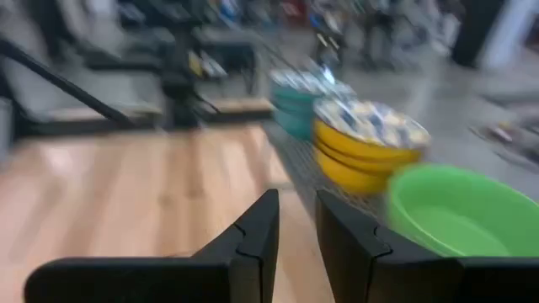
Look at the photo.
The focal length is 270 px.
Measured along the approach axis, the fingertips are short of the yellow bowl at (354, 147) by 142 millimetres.
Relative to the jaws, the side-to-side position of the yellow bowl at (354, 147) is 67 millimetres right.
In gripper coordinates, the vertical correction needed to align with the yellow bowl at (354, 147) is 27 millimetres down.
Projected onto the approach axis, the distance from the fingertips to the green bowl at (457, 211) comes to 121 millimetres.
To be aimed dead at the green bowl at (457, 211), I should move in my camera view down.
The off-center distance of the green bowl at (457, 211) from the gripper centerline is 163 millimetres right.
